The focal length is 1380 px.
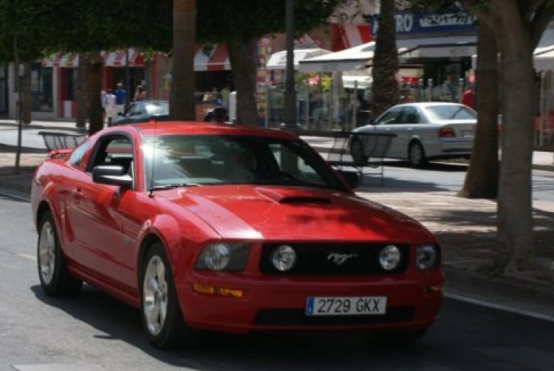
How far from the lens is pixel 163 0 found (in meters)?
28.4

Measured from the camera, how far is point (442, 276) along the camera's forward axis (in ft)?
31.2

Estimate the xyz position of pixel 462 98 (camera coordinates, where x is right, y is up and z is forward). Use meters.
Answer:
(5.87, 2.75, 43.76)

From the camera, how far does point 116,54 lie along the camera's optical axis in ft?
235

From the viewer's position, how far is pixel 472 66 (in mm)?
44905

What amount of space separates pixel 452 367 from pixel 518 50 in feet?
16.7

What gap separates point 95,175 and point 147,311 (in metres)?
1.27

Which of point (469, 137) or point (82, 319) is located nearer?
point (82, 319)

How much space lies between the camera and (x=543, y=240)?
15.9 m

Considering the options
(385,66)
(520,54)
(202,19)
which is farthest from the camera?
(385,66)

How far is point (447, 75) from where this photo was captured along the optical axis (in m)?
47.2

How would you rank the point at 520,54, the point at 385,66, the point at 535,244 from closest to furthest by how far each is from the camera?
the point at 520,54 → the point at 535,244 → the point at 385,66

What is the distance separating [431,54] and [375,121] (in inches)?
437

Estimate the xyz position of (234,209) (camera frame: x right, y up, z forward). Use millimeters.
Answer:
(-281, -161, 9175)

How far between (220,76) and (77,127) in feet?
24.6

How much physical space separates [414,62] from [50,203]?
123ft

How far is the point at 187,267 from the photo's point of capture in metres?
8.81

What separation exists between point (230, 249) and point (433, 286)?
1469 millimetres

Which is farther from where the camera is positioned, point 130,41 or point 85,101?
point 85,101

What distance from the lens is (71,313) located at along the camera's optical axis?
10713 millimetres

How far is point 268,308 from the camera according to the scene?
28.6ft

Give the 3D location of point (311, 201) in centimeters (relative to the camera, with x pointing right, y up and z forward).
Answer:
(24, -11, 958)
